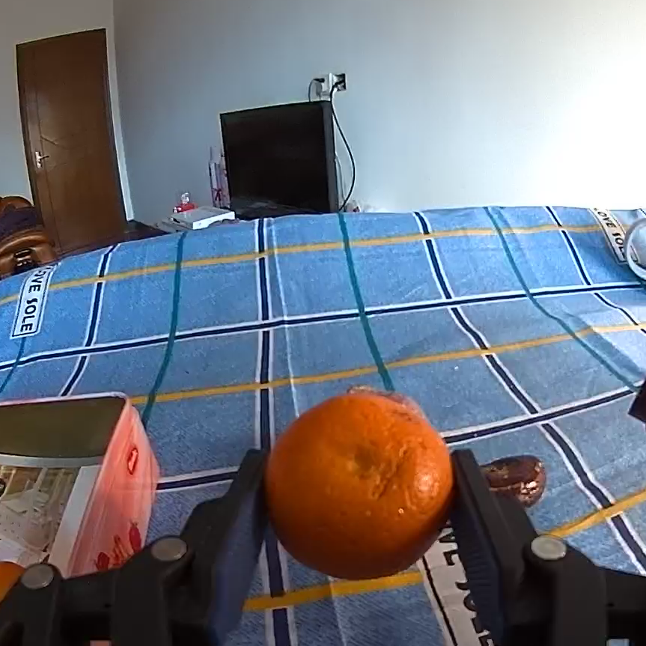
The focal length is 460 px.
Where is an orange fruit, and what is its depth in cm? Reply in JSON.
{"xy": [356, 480], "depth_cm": 9.3}
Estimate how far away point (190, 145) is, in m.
2.615
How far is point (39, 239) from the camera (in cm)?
256.2
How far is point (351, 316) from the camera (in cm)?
36.7
